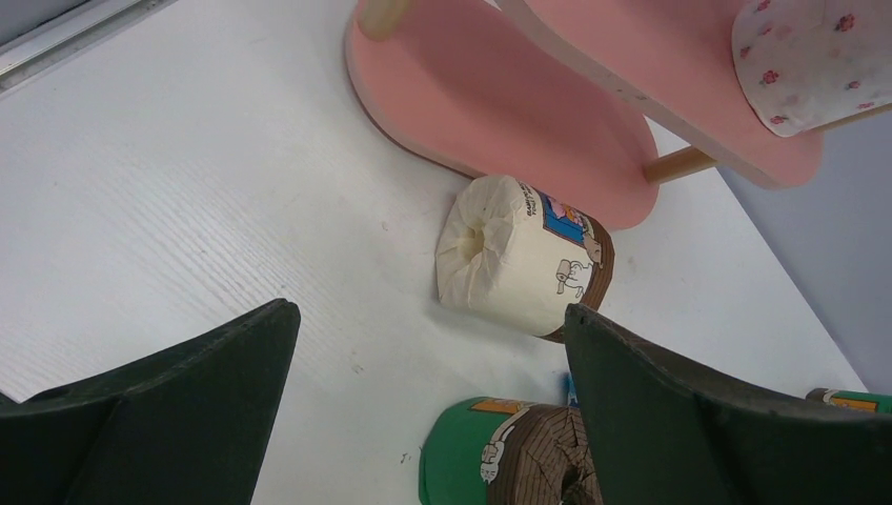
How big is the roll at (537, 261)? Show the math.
Real size ≈ 14.8 cm
Endpoints: (443, 229), (608, 285)
Size in the image = √((608 - 443)² + (285 - 229)²) = 174 px
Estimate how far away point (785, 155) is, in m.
0.361
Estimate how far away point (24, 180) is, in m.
0.276
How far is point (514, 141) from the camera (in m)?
0.441
